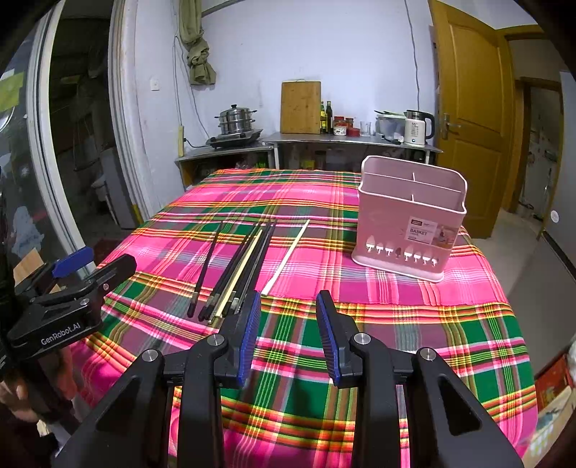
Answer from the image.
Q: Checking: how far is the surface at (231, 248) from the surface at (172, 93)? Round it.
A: roughly 59in
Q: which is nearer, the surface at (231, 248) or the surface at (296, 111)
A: the surface at (231, 248)
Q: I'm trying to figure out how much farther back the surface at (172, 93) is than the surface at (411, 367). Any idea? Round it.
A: roughly 43in
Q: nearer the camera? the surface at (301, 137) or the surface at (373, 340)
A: the surface at (373, 340)
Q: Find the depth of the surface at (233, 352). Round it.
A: roughly 3in
